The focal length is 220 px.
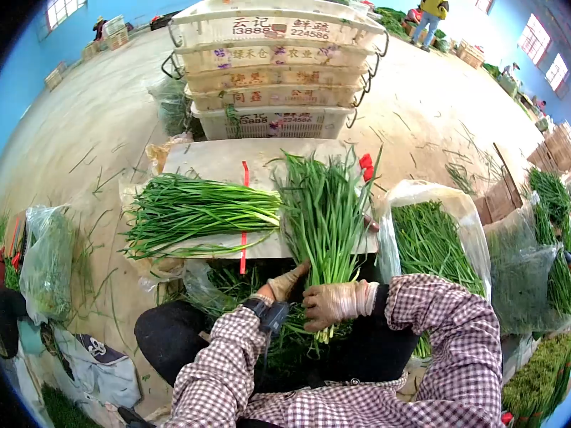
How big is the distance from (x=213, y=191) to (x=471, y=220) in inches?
34.32

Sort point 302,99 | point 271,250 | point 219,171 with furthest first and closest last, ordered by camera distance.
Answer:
point 302,99
point 219,171
point 271,250

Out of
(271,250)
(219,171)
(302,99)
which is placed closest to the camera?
(271,250)

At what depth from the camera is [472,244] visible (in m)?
0.59

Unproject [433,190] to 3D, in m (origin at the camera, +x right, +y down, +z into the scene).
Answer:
(0.490, -0.083, 0.609)

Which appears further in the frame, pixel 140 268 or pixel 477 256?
pixel 140 268

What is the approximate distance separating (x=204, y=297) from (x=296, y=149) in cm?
57.0

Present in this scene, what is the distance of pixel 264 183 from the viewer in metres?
0.65

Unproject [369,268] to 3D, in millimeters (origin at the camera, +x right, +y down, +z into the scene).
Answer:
(257, 167, 625)

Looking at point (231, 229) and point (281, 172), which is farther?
point (281, 172)

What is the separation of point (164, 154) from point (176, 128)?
32.5cm

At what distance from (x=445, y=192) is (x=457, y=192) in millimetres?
46

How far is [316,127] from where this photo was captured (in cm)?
89.5

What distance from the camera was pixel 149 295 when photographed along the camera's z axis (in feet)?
2.50

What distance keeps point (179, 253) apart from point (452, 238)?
0.91 meters

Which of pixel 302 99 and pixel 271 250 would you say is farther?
pixel 302 99

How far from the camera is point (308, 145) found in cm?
73.7

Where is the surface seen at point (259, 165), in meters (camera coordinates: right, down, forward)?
(-0.082, -0.154, 0.683)

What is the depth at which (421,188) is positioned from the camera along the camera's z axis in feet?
1.97

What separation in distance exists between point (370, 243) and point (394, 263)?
0.299ft

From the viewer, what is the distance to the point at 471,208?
0.56 meters

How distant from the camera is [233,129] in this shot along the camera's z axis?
33.21 inches

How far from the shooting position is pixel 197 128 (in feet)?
3.60
